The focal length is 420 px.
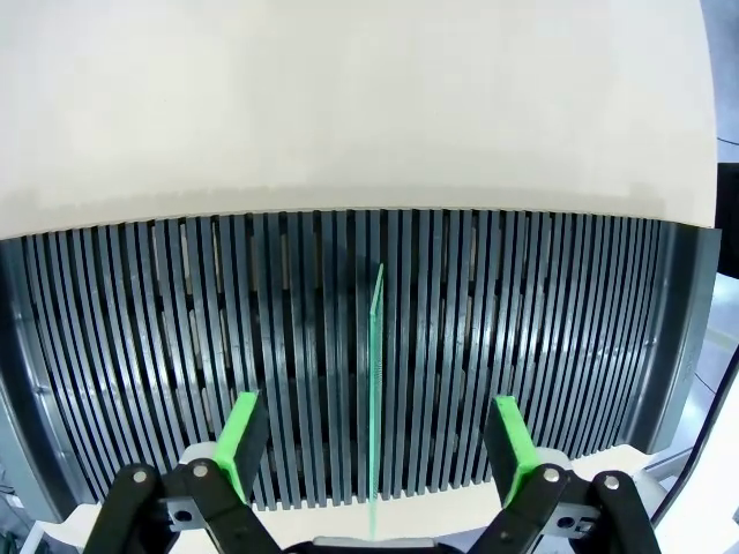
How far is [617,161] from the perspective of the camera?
235mm

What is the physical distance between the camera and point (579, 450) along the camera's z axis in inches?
10.40

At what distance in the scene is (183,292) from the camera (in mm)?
186

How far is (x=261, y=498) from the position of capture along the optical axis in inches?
8.85

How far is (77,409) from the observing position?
18.8cm

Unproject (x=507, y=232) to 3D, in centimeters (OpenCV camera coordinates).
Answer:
(7.3, -2.9, 20.9)

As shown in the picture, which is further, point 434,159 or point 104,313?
point 434,159

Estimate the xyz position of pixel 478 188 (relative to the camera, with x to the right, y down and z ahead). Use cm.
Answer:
(6.2, -5.6, 22.5)

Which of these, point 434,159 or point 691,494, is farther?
point 691,494

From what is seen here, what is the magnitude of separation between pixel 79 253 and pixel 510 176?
0.783 ft

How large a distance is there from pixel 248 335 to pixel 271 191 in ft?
0.244

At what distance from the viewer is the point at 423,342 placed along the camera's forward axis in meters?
0.215

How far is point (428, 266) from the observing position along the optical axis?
0.209 metres

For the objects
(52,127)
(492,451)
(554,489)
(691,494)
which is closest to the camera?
(554,489)

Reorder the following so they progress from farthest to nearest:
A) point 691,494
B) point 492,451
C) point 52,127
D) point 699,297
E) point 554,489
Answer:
point 691,494 → point 699,297 → point 52,127 → point 492,451 → point 554,489

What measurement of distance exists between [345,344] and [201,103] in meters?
0.146

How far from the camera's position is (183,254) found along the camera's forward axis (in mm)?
186

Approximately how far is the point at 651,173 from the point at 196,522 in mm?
325

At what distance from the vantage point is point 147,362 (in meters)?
0.190

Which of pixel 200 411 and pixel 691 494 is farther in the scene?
pixel 691 494

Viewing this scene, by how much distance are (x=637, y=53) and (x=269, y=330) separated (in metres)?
0.307

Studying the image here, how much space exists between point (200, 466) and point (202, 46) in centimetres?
19.5

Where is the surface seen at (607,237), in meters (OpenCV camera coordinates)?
(0.146, -0.031, 0.222)
